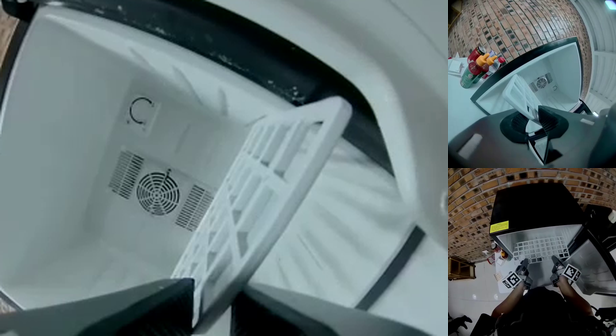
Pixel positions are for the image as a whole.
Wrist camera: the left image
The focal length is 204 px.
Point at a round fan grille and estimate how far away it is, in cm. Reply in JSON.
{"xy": [157, 187], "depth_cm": 36.6}
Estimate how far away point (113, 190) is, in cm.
37.3
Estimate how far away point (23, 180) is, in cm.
19.9
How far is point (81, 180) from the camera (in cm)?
33.1
